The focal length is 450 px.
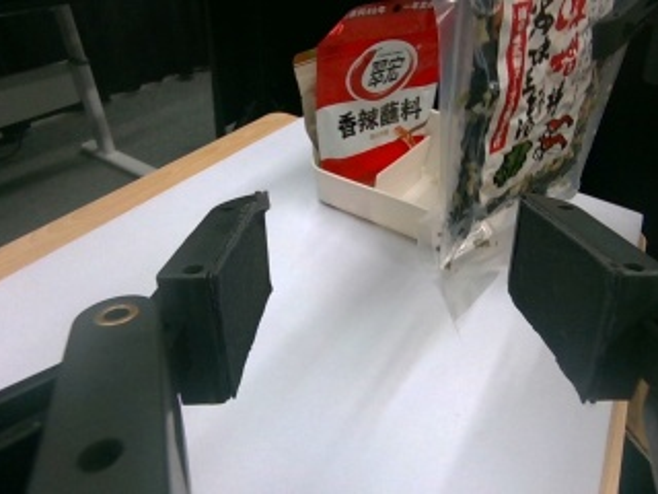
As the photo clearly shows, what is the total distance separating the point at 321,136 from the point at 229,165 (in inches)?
7.08

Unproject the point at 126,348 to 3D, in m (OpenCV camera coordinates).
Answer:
(-0.029, 0.014, 0.065)

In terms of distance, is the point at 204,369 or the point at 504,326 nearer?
the point at 204,369

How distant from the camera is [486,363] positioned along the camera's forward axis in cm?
36.1

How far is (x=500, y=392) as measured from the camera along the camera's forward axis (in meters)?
0.340

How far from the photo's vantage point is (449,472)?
11.53 inches

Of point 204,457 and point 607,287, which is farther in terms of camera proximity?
point 204,457

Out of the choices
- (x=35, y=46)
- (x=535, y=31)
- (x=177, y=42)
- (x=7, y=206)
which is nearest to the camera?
(x=535, y=31)

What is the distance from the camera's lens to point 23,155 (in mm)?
1914

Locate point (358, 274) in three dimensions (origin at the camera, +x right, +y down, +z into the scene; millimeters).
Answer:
(30, 27, 440)

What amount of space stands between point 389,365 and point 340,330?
0.053 metres

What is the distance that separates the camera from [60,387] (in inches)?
2.31

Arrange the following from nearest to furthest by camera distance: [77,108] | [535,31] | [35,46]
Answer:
[535,31]
[35,46]
[77,108]

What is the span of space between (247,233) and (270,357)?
28.6 centimetres

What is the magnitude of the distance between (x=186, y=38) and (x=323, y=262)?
8.221ft

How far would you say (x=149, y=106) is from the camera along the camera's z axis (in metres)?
2.328

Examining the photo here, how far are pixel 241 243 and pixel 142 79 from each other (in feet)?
8.843

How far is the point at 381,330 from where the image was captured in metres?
0.386

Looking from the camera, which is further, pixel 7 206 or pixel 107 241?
pixel 7 206

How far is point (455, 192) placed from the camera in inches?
9.78

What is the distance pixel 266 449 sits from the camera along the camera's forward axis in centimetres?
30.4

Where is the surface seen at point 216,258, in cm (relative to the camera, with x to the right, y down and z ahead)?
(-2.0, 0.2, 8.0)

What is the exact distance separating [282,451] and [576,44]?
314 millimetres
